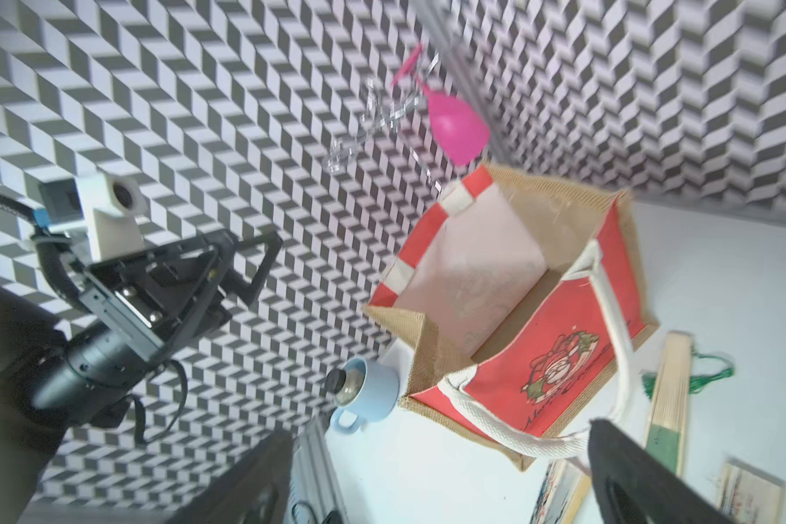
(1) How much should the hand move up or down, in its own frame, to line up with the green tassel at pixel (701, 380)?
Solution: Move 16 cm down.
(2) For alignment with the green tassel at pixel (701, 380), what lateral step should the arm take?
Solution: It's 32 cm to the right.
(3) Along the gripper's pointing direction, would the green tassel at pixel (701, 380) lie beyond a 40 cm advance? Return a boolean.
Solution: False
